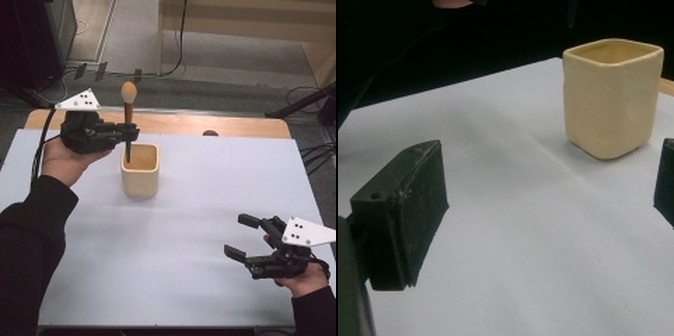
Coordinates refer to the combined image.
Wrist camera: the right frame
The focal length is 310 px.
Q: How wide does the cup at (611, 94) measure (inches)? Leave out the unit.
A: 3.8
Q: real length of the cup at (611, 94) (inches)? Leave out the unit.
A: 5.6
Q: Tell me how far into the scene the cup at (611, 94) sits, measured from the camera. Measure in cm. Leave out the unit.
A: 29.2
